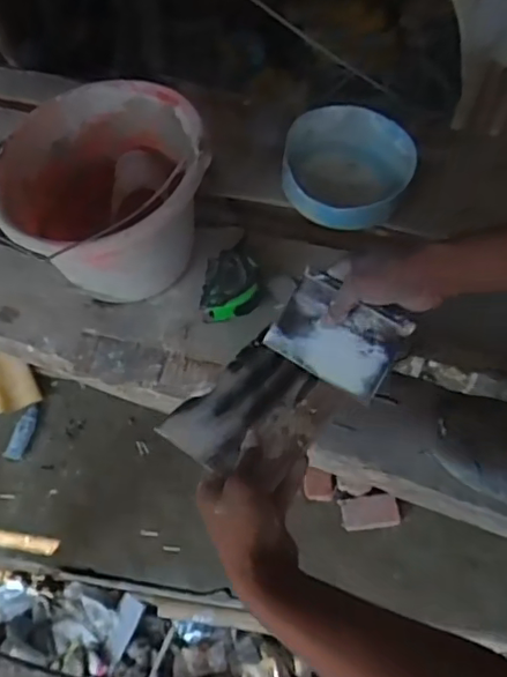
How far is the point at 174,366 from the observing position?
2.388ft

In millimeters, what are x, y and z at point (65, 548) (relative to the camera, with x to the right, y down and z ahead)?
(-714, 793, 2474)

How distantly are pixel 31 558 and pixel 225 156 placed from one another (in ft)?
7.112

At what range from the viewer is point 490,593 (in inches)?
93.66

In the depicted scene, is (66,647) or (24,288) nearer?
(24,288)

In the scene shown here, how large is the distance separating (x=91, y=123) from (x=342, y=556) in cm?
204.5

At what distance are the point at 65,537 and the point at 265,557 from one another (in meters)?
2.199

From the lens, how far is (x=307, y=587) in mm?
465

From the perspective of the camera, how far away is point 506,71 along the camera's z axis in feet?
3.907

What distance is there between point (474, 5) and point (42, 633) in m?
2.417

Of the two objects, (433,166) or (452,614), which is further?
(452,614)

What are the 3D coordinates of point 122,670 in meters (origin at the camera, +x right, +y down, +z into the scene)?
(-0.474, 1.200, 2.396)

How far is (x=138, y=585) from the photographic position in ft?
8.111

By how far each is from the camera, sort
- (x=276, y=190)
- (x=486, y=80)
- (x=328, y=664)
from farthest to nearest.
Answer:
(x=486, y=80) > (x=276, y=190) > (x=328, y=664)

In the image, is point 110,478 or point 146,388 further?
point 110,478

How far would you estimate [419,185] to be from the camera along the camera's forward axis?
2.760 feet

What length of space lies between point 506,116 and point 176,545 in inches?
74.25

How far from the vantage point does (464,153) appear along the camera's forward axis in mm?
880

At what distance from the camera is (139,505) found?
250.8 cm

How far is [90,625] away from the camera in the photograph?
8.142ft

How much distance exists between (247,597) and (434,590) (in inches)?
85.13

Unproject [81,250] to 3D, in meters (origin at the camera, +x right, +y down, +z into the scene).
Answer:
(-0.163, -0.084, 0.605)

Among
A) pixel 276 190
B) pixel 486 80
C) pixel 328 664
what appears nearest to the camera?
pixel 328 664
